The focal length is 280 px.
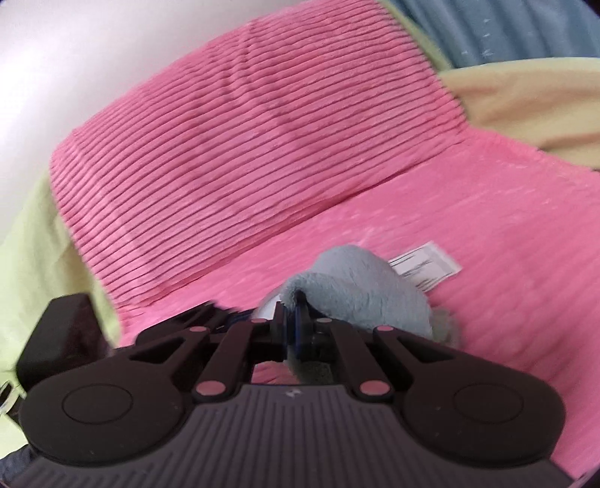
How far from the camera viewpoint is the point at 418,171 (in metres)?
0.464

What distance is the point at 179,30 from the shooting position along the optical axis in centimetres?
53.4

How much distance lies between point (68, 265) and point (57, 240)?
0.065 metres

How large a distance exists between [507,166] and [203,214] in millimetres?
518

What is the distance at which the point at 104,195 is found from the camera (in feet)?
1.451

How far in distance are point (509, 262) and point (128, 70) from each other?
2.825 feet

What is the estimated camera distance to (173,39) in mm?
540

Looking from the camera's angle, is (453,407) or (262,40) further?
(262,40)

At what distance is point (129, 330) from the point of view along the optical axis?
43.7 centimetres

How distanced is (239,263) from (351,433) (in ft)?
1.471

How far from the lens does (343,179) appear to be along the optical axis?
1.511 ft

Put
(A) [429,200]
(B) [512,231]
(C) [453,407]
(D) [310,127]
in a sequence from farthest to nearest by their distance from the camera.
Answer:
(D) [310,127] → (A) [429,200] → (B) [512,231] → (C) [453,407]

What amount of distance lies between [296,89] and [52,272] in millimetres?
682

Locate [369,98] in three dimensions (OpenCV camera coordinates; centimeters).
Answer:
(13.4, -25.9, 44.4)

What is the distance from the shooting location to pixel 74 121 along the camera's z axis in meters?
0.554

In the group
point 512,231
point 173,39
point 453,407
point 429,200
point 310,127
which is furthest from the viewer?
point 173,39

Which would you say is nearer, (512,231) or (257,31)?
(512,231)

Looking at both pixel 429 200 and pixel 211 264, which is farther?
pixel 211 264

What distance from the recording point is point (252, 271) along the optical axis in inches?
17.00

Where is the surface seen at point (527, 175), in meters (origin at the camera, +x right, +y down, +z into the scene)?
(0.348, -0.102, 0.306)

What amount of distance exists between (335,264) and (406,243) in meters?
0.195

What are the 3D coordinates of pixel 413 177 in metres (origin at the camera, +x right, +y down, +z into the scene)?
(0.210, -0.117, 0.458)

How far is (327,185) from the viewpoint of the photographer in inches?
18.16
